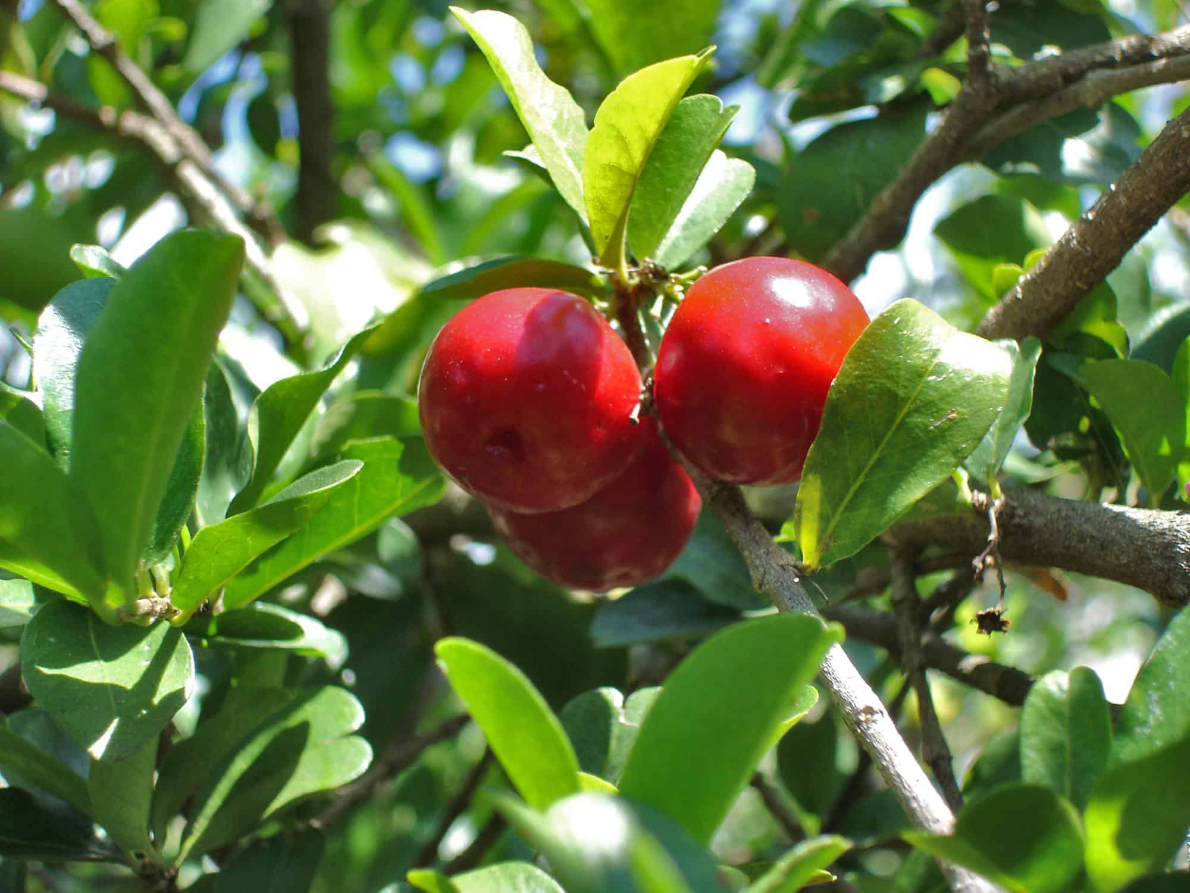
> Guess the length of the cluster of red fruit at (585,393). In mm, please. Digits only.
43
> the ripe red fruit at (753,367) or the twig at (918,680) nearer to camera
ripe red fruit
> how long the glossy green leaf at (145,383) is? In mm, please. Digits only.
29
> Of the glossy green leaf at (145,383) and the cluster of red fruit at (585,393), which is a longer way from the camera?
cluster of red fruit
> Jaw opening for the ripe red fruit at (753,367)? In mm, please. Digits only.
22
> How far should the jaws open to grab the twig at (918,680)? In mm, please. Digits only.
2
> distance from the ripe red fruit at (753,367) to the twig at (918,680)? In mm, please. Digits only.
45
